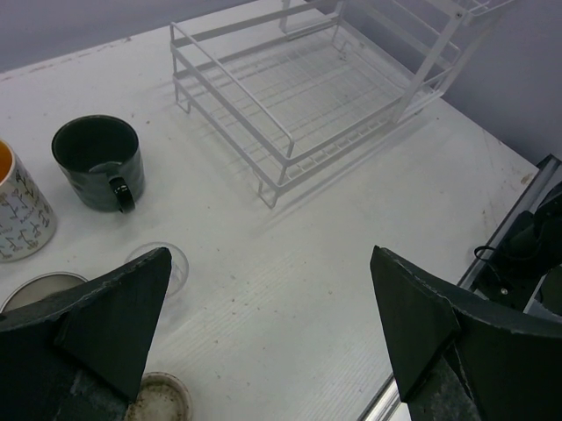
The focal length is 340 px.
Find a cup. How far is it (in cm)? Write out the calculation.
Position in the image: (97, 153)
Edge pixels: (89, 116), (107, 210)
Apparent span = sqrt((107 - 89)^2 + (210 - 116)^2) = 96 px
Actual span ≈ 11.3 cm
Depth = focal length * actual span / apparent span = 340 * 11.3 / 96 = 40.0 cm
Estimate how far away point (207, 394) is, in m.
0.350
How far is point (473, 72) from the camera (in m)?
0.699
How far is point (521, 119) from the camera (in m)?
0.681
